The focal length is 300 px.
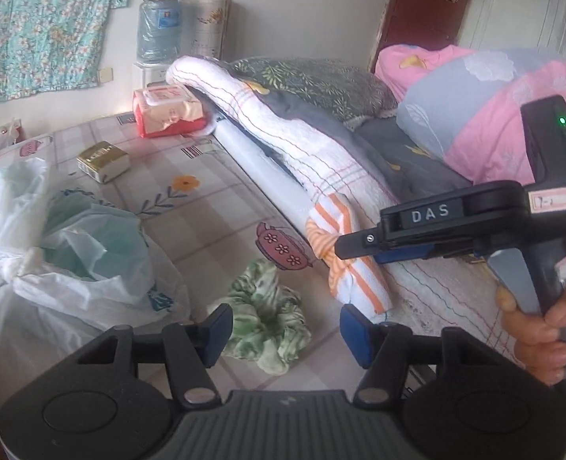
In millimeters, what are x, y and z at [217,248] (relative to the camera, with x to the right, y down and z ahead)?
(-67, 19, 295)

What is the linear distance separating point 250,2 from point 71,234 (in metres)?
2.10

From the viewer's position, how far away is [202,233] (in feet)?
1.01

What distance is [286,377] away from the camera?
0.21 metres

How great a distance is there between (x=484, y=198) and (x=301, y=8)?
236.8 cm

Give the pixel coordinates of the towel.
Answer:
(339, 263)

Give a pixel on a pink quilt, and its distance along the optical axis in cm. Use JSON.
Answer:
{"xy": [501, 102], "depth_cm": 35.2}

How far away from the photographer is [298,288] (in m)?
0.27

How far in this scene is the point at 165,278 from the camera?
0.25 meters

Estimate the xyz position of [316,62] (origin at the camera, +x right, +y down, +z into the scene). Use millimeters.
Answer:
(83, -433, 669)

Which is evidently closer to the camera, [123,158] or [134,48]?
[123,158]

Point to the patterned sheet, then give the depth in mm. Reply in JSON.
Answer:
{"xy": [205, 208], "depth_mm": 337}

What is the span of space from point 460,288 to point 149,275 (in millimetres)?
271

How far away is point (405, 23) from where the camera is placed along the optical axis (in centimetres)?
206.3

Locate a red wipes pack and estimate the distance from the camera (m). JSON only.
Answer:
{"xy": [170, 111], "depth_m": 0.437}

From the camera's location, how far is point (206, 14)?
1.37 meters

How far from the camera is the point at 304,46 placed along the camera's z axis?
6.736 ft

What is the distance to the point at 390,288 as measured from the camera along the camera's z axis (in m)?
0.26

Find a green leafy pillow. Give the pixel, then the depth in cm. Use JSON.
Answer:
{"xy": [316, 82], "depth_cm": 51.8}

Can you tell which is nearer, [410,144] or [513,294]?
[513,294]

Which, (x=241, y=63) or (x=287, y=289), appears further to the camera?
(x=241, y=63)

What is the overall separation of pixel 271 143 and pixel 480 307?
33.3 centimetres

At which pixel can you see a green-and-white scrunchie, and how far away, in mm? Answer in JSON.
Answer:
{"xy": [268, 319], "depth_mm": 226}
